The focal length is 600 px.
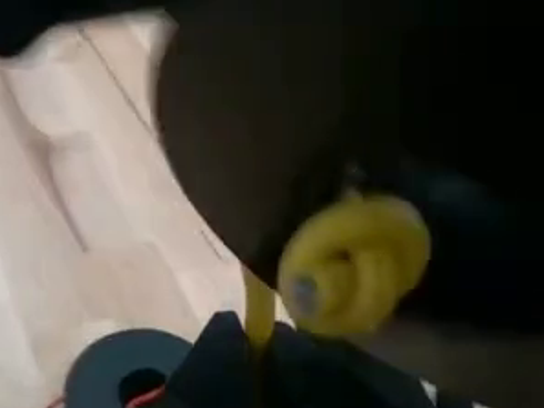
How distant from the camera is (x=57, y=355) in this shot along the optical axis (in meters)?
0.27

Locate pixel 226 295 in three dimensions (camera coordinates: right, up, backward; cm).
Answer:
(-2.7, -5.2, -33.2)

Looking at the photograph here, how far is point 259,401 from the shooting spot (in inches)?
3.54

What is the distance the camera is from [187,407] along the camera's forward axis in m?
0.07

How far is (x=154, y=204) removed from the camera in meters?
0.37

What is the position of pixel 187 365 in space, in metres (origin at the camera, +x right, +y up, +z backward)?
(-0.012, -0.023, -0.081)

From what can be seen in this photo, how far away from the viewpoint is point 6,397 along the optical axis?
247mm

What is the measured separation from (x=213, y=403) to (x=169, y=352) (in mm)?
191

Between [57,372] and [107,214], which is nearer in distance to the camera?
[57,372]

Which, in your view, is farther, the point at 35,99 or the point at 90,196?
the point at 35,99

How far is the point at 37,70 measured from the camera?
1.467 feet

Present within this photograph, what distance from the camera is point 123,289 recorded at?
0.31 m

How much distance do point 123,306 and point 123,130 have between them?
0.16m

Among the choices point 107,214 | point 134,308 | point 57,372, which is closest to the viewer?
point 57,372

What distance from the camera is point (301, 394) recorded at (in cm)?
7.5

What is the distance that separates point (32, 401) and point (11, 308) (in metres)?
0.05

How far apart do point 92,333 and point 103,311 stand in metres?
0.01

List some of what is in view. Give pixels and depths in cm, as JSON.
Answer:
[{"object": "small black coil", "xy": [125, 388], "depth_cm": 23.7}]
